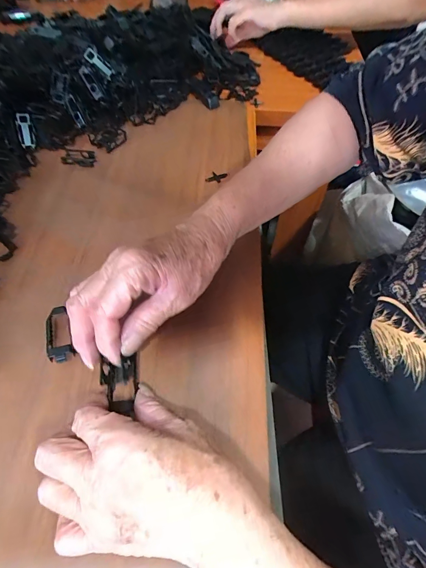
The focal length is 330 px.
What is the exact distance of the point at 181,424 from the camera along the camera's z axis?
21.3 cm

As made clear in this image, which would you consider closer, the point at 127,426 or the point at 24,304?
the point at 127,426

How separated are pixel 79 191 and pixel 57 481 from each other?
0.308 metres

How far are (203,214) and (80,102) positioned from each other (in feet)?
0.929

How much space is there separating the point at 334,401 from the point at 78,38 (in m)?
0.593

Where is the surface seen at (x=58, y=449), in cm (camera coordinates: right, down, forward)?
(-9.3, 10.0, 19.8)

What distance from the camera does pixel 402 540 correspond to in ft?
0.914

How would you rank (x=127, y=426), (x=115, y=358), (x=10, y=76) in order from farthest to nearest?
(x=10, y=76) > (x=115, y=358) > (x=127, y=426)

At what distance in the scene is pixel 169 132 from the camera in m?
0.452

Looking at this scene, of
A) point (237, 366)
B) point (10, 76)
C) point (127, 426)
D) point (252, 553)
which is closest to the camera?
point (252, 553)

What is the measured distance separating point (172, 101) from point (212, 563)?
522 millimetres

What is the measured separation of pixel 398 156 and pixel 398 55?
76 mm

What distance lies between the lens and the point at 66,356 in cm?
26.5

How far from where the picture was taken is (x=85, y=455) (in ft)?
0.640

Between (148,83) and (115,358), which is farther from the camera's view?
(148,83)

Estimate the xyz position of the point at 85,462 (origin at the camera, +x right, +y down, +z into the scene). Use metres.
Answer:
(-0.074, 0.103, 0.190)

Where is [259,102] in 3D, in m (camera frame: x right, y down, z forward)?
(0.073, -0.289, 0.524)

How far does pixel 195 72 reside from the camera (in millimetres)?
527

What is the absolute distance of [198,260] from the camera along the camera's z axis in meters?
0.246

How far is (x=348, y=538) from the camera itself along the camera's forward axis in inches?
13.08

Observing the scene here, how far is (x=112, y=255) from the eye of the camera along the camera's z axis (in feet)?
0.793

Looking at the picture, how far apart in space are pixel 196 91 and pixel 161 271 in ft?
1.243

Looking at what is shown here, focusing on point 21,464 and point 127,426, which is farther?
point 21,464
